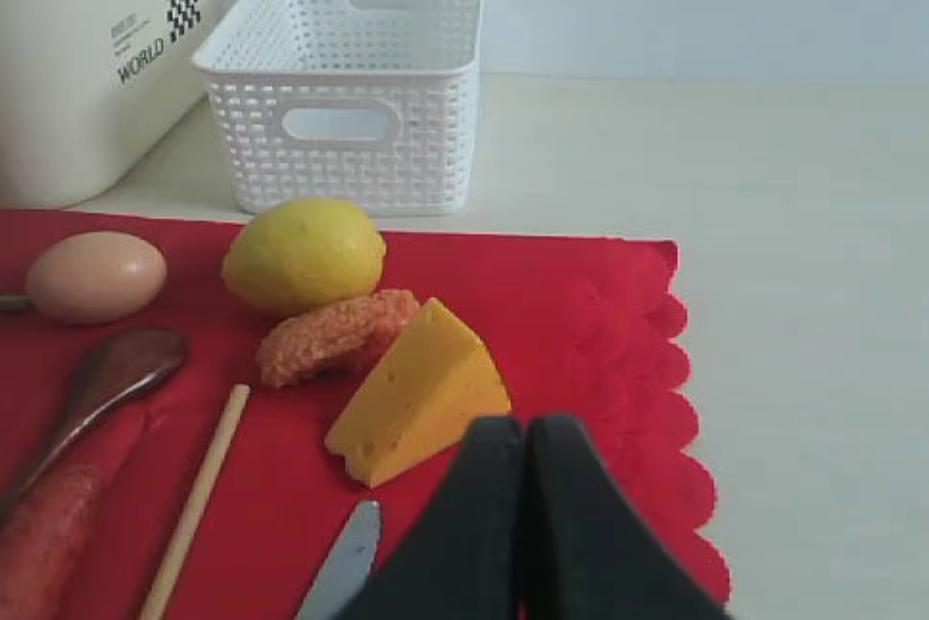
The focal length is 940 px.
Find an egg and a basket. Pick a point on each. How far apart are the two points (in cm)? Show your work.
Egg: at (96, 277), depth ~ 42.0 cm
Basket: at (302, 119), depth ~ 49.5 cm
Gap across the image ~ 10.7 cm
Depth gap = 49.5 - 42.0 = 7.5 cm
Total distance = sqrt(gap across the image**2 + depth gap**2) = sqrt(10.7**2 + 7.5**2) = 13.1 cm
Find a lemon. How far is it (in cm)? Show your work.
Pixel: (311, 254)
Edges: (223, 278), (377, 232)
Size in the image = sqrt((377 - 223)**2 + (278 - 232)**2) = 161 px
True size ~ 7.2 cm
Depth = focal length * true size / size in the image = 940 * 7.2 / 161 = 42.0 cm
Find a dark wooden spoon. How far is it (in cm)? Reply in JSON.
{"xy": [131, 363], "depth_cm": 39.5}
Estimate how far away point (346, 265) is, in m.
0.415
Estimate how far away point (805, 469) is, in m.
0.368
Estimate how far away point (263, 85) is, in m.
0.474
